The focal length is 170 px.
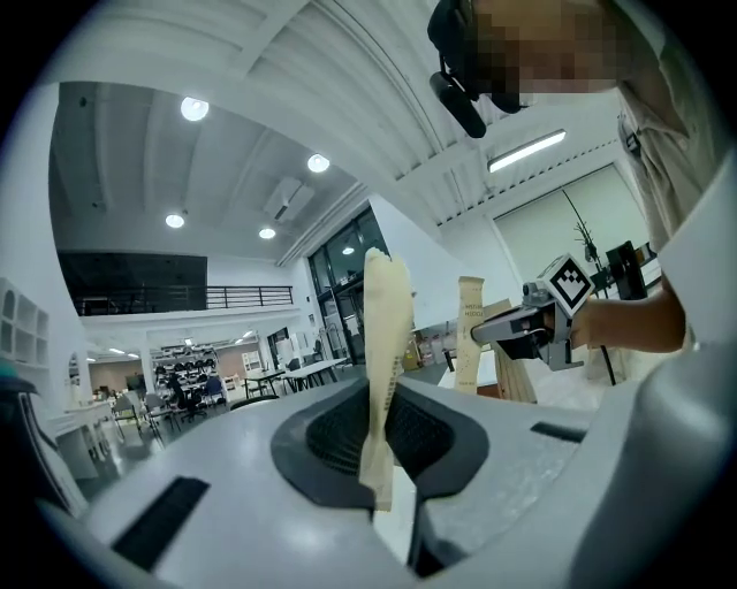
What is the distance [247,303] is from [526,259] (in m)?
8.096

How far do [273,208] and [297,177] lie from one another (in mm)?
1210

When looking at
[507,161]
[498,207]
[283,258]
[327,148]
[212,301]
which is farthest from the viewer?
[283,258]

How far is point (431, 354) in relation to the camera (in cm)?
325.3

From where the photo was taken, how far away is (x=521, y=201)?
8.588 ft

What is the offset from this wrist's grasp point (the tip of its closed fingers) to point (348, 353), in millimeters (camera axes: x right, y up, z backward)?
(-762, -2005, -5526)

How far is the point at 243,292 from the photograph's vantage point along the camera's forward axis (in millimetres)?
5497

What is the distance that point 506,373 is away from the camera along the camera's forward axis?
1.998 m

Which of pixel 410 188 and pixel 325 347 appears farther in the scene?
pixel 325 347

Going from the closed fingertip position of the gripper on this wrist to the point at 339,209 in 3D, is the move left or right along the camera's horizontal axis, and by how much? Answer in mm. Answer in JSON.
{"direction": "left", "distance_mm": 1006}

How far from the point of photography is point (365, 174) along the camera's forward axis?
1457 millimetres

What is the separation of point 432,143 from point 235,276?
693.1cm

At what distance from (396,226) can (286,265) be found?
5430mm

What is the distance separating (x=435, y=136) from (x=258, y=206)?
5971mm

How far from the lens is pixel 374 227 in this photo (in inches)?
200.81

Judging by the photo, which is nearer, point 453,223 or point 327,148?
point 327,148

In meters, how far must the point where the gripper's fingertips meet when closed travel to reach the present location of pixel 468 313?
0.206

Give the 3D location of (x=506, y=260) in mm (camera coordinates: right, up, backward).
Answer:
(2661, 635, -2894)

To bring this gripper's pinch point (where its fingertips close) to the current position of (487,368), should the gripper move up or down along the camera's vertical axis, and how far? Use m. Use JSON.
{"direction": "down", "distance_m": 0.520}

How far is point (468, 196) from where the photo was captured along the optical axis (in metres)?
2.647

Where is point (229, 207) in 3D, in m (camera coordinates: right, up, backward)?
(-4.726, 2.862, -4.543)

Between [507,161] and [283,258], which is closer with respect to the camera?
[507,161]

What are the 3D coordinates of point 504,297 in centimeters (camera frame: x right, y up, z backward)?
(263.6, -9.2, -292.9)

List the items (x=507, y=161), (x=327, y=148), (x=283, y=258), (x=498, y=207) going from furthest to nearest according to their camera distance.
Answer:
1. (x=283, y=258)
2. (x=498, y=207)
3. (x=507, y=161)
4. (x=327, y=148)

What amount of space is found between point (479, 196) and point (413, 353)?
336.0cm

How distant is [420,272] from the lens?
390.1cm

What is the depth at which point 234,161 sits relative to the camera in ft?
11.083
